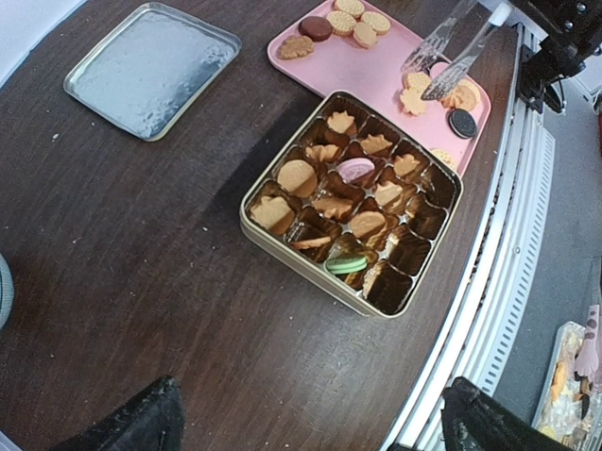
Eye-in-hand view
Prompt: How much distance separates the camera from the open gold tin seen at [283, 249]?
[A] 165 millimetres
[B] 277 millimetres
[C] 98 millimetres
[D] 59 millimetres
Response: B

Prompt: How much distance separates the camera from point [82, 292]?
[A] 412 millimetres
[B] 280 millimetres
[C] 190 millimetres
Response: B

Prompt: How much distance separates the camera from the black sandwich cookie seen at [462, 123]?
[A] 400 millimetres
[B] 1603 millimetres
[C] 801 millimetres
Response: A

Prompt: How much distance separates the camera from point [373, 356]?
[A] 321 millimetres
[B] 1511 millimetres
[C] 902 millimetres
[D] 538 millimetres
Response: A

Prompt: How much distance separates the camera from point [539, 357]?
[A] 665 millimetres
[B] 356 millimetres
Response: B

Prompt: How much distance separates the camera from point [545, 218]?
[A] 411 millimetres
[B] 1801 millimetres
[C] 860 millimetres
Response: A

